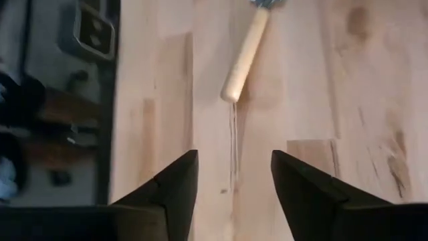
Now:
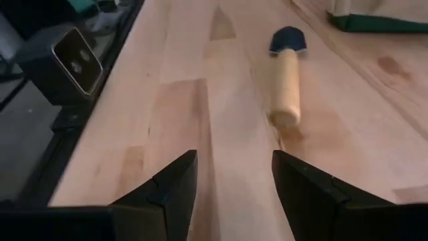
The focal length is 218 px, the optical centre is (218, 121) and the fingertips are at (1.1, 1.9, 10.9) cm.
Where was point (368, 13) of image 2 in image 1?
out of view
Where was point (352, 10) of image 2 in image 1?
out of view
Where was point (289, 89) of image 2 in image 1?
[236, 74]
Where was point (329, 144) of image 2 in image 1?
[265, 106]
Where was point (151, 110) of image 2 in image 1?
[154, 66]
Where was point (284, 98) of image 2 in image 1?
[229, 85]
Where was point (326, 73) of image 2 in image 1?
[292, 31]
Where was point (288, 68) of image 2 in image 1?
[247, 41]
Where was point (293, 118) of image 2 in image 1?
[233, 101]
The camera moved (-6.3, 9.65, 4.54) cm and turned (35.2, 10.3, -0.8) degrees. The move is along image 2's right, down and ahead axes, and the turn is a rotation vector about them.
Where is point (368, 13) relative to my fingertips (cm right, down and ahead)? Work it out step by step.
In image 1: out of view, so can't triangulate
Depth ≈ 21.5 cm
Right of the camera = (x - centre x) · depth / focal length = (368 - 218) · 21.5 / 218 = 14.8 cm
Down from the camera = (y - centre y) · depth / focal length = (13 - 121) · 21.5 / 218 = -10.7 cm
Offset = (right, down, depth) - fingertips = (14.8, -10.7, 21.5) - (1.1, 1.9, 10.9) = (13.7, -12.6, 10.6) cm
Between the fingers? no
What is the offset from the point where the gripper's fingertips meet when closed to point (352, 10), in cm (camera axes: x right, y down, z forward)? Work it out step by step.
In image 1: out of view, so can't triangulate
Depth ≈ 21.9 cm
Right of the camera ≈ 13.6 cm
Down from the camera ≈ -11.3 cm
Offset = (right, down, depth) - fingertips = (13.6, -11.3, 21.9) - (1.1, 1.9, 10.9) = (12.5, -13.2, 11.0) cm
Between the fingers? no
